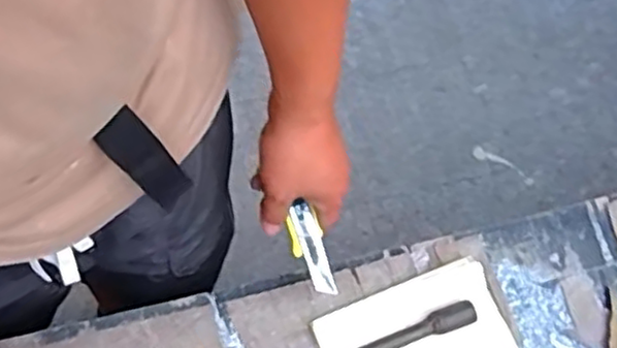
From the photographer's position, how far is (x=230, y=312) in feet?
2.208

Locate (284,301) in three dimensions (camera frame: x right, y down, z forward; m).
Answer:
(-0.025, 0.125, 0.682)

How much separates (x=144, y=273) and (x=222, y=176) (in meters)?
0.141

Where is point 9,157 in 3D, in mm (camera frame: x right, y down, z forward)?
(-143, -8, 328)

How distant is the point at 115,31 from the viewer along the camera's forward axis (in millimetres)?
297

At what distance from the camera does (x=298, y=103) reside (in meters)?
0.547

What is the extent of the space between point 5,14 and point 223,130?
15.02 inches

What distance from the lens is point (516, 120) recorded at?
162.1cm

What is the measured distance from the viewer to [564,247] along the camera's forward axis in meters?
0.741

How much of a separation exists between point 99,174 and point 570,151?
132.9cm

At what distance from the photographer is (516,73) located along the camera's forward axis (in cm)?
168.3

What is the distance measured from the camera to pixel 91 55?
302 millimetres

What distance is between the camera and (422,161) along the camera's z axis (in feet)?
5.063

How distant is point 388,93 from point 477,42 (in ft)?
0.812

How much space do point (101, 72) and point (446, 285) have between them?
0.470m

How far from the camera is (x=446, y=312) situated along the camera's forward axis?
677 millimetres

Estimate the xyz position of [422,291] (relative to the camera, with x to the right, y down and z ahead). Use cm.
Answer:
(11.1, 11.7, 70.0)
